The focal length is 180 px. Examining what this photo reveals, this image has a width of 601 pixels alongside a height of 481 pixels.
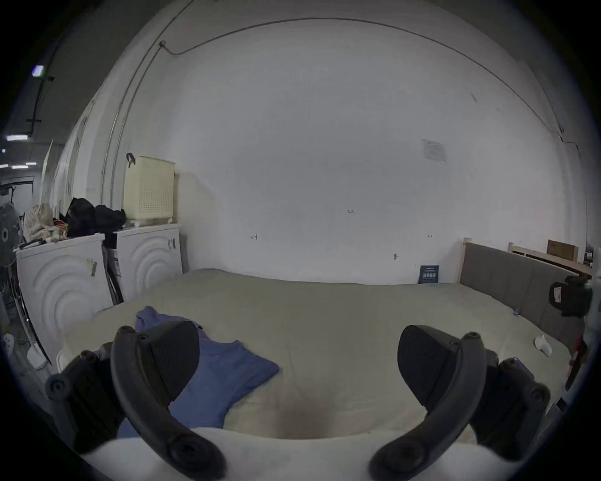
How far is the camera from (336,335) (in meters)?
0.563

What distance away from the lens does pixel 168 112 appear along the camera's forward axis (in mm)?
1166

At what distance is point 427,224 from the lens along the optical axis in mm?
1050

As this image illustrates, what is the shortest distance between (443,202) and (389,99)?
2.880ft

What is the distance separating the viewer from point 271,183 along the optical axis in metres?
1.147

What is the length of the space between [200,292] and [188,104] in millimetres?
1700

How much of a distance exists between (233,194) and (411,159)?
1.294 meters

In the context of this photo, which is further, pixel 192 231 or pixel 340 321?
pixel 192 231

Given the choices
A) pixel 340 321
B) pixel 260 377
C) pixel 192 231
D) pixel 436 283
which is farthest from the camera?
pixel 192 231

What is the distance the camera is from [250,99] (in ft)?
3.520

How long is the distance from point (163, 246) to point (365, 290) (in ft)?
4.411

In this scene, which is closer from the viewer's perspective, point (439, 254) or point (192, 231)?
point (439, 254)

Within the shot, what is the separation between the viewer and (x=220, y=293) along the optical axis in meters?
0.842

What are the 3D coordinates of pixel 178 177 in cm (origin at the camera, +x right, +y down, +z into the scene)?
(-105.1, -55.2, 123.3)

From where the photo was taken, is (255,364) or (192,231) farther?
(192,231)

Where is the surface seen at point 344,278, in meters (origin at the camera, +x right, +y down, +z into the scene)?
(0.296, 0.251, 1.162)

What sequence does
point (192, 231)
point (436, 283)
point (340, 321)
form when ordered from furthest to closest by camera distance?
point (192, 231) > point (436, 283) > point (340, 321)

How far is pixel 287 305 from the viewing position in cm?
79.0

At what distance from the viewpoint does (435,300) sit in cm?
76.8

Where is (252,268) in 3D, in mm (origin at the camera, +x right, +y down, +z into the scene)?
(-351, 194, 1236)

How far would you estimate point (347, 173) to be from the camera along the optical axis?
3.541ft

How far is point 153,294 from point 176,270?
0.461 meters

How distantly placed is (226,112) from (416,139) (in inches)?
58.32
